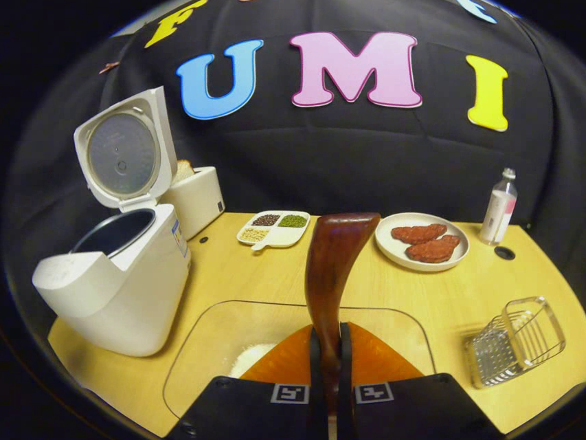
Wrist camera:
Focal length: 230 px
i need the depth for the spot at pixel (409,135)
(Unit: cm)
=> 49.1 centimetres, roughly.
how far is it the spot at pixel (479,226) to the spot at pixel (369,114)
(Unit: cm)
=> That's roughly 43.8 centimetres.
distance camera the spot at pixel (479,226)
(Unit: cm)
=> It's about 40.7 centimetres away.
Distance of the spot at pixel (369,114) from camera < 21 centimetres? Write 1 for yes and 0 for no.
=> 0
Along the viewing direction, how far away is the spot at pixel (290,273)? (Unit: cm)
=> About 37.5 centimetres.
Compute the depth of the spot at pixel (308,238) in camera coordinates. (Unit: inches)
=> 18.5 inches.
